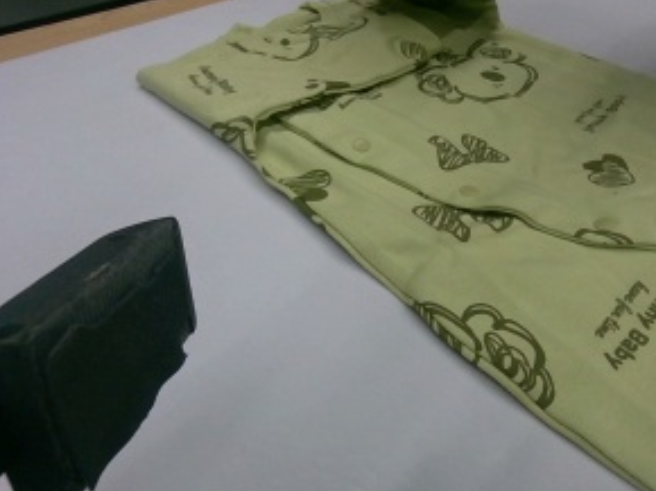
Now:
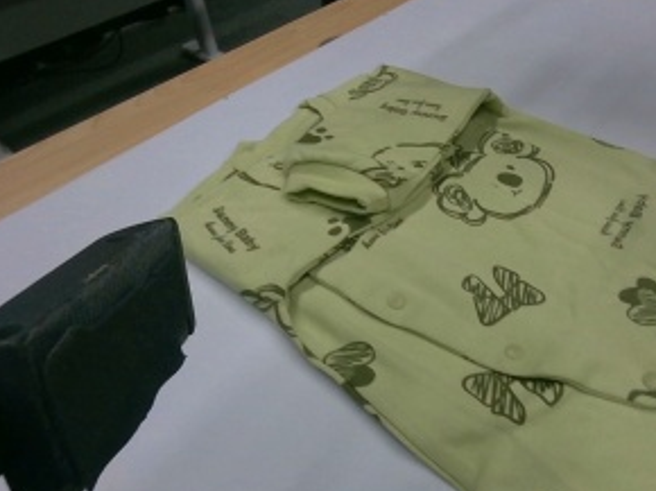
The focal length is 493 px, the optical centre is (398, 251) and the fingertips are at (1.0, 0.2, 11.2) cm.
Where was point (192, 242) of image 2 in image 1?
[174, 88]
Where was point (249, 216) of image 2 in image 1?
[232, 71]
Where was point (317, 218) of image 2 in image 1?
[297, 77]
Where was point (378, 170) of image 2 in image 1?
[365, 53]
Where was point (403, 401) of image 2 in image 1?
[352, 215]
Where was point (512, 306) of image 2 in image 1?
[474, 160]
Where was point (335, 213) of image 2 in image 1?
[316, 76]
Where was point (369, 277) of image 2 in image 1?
[339, 126]
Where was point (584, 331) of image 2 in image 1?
[542, 184]
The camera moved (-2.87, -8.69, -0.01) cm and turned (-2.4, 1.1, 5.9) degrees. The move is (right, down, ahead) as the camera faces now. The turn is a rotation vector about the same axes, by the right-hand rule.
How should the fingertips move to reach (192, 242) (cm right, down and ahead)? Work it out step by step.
Same point in image 1: (174, 88)
Lens distortion: small
With the camera's turn undone = (174, 88) rotated by (2.4, -1.1, -5.9) degrees = (142, 88)
Shift in y = 88 - 242 = -154 px
Pixels from centre = 88 - 251 = -163 px
Depth = (focal length * move down - pixels from centre * move ahead) / shift = (493 * (-8.69) - (-163) * (-0.01)) / (-154) = (-4284.17 - 1.63) / (-154) = -4285.8 / (-154) = 27.8 cm
Right of the camera = (x - centre x) * depth / focal length = (192 - 398) * 27.8 / 493 = -11.6 cm
Down from the camera = (y - centre y) * depth / focal length = (242 - 251) * 27.8 / 493 = -0.5 cm
Offset = (right, down, depth) - fingertips = (-11.6, -0.5, 27.8) - (1.0, 0.2, 11.2) = (-12.6, -0.7, 16.6) cm
If I closed now, would that point be between the fingertips? no
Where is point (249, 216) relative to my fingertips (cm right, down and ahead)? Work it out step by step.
Same point in image 1: (232, 71)
Lens distortion: small
With the camera's turn undone = (232, 71) rotated by (2.4, -1.1, -5.9) degrees = (200, 65)
Shift in y = 65 - 216 = -151 px
Pixels from centre = 65 - 251 = -186 px
Depth = (focal length * move down - pixels from centre * move ahead) / shift = (493 * (-8.69) - (-186) * (-0.01)) / (-151) = (-4284.17 - 1.86) / (-151) = -4286.03 / (-151) = 28.4 cm
Right of the camera = (x - centre x) * depth / focal length = (249 - 398) * 28.4 / 493 = -8.6 cm
Down from the camera = (y - centre y) * depth / focal length = (216 - 251) * 28.4 / 493 = -2.0 cm
Offset = (right, down, depth) - fingertips = (-8.6, -2.0, 28.4) - (1.0, 0.2, 11.2) = (-9.6, -2.2, 17.2) cm
If I closed now, would that point be between the fingertips? no
